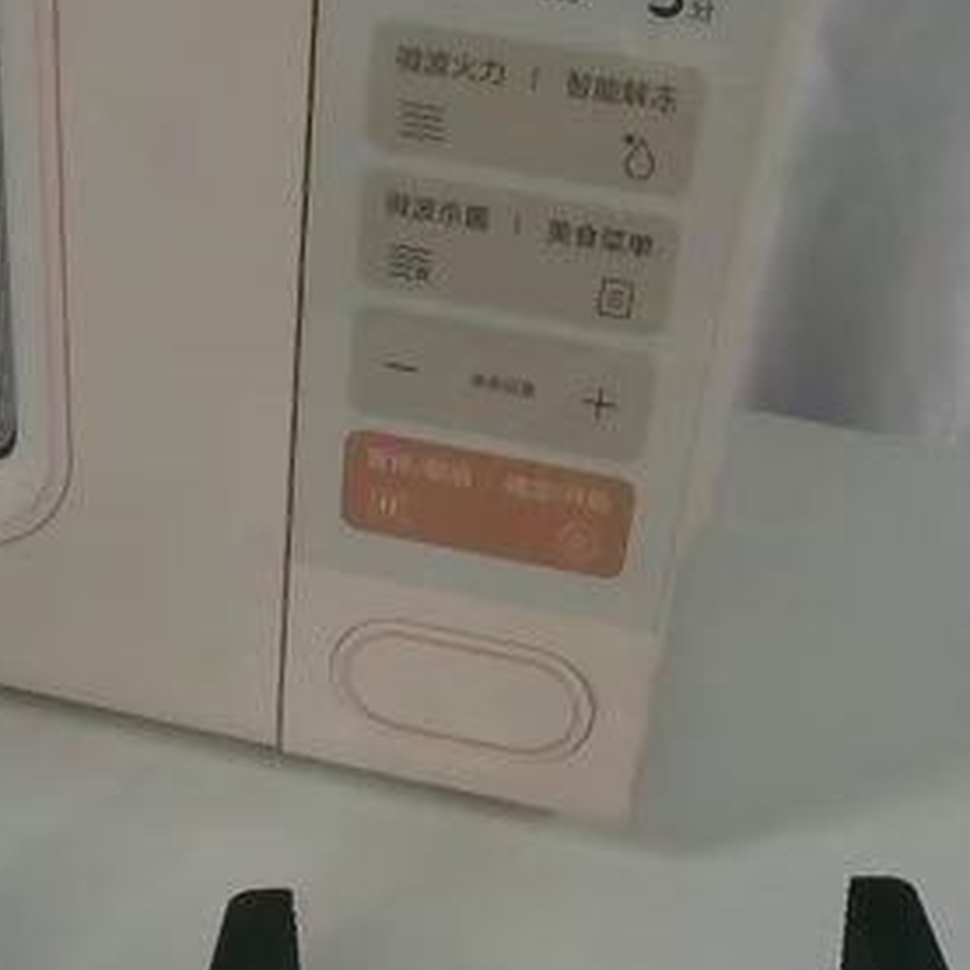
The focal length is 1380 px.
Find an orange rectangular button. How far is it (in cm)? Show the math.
Position in the image: (418, 492)
Edges: (344, 476), (630, 532)
Span in the image = √((630 − 344)² + (532 − 476)²) = 291 px
Physical span ≈ 5.9 cm
Distance from the camera = focal length × physical span / span in the image = 1380 × 5.9 / 291 = 28.0 cm
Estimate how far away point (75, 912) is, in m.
0.289
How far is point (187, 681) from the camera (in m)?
0.315
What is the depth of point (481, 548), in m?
0.283
